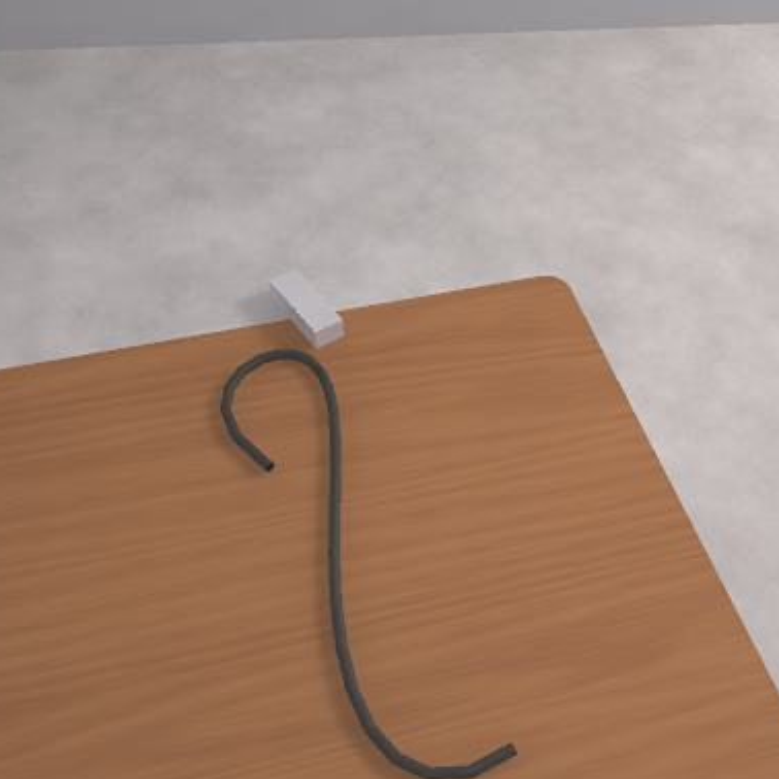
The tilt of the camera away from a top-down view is 43°.
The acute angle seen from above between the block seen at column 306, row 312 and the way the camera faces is 32°.
